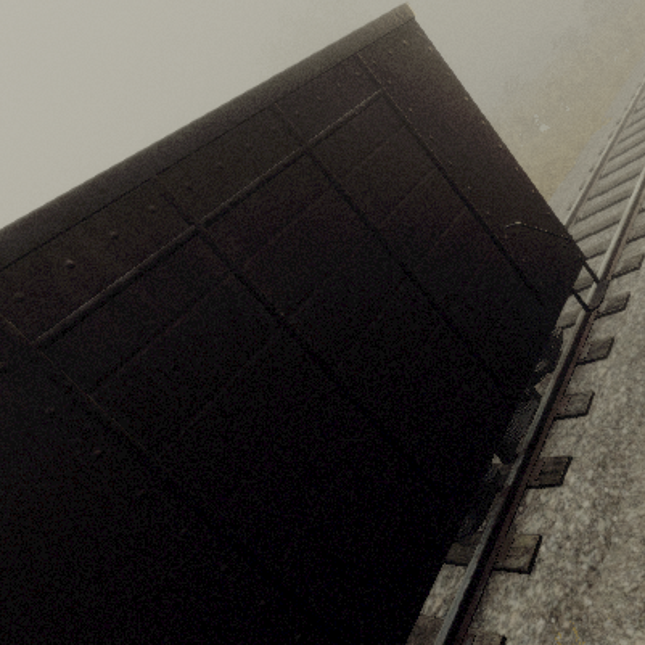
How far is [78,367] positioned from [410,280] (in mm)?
2796

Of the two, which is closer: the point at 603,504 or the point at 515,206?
the point at 603,504

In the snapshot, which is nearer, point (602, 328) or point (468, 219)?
point (468, 219)

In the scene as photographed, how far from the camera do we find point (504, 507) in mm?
5305

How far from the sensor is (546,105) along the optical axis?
25.0 meters

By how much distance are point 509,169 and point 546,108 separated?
2262 centimetres

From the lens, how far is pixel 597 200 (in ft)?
36.7

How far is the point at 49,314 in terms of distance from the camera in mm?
2978

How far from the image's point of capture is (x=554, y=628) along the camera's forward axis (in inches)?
162

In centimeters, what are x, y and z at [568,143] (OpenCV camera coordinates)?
(896, -646, 1855)

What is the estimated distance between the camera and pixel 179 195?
11.9 feet

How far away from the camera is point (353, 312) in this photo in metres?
4.14

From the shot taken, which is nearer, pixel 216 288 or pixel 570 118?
pixel 216 288

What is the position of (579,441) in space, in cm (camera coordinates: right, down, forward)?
(288, 132, 556)

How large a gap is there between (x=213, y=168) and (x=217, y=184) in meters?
0.13

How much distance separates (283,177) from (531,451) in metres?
4.16

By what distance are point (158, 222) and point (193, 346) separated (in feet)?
2.84

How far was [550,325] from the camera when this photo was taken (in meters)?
5.55

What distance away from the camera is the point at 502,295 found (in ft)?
17.2

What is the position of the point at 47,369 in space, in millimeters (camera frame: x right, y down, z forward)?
(-1482, 255, 2850)

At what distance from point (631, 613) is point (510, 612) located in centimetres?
100

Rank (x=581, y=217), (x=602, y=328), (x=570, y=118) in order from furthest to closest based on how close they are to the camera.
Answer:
(x=570, y=118)
(x=581, y=217)
(x=602, y=328)

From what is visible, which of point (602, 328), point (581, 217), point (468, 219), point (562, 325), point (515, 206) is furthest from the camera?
point (581, 217)
